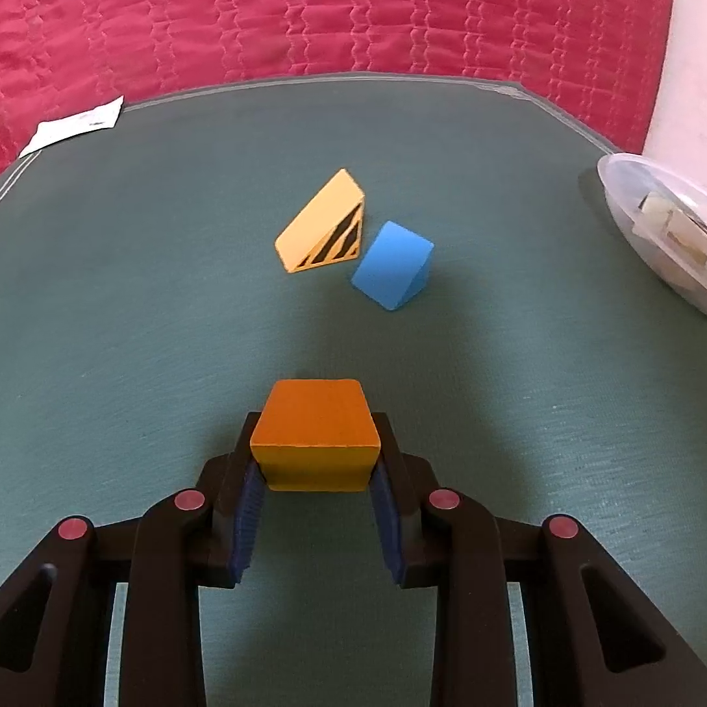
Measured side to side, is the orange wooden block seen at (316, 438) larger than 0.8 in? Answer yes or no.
yes
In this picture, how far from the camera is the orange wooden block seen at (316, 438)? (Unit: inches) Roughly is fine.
Roughly 4 in.
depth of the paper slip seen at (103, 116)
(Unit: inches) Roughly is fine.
Approximately 17 in.
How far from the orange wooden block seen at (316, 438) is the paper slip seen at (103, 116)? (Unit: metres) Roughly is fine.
Around 0.53 m.
